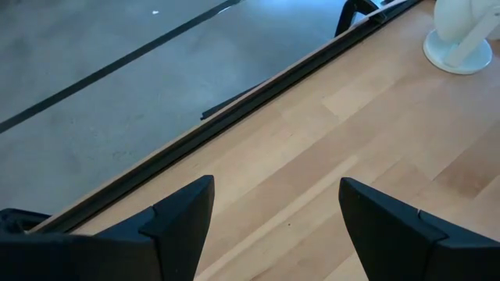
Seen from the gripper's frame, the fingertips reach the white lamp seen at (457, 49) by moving 30.7 cm right, 5.9 cm up and 31.9 cm forward.
